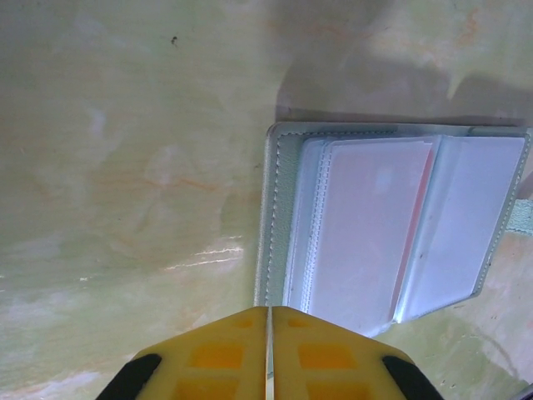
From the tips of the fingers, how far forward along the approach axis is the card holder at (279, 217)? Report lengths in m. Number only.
0.025
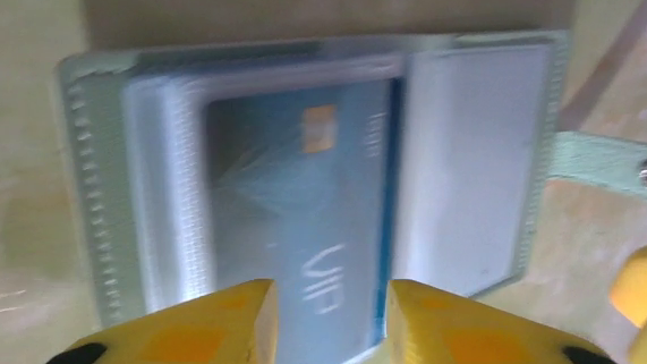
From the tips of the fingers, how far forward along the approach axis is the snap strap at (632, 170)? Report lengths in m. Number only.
0.074
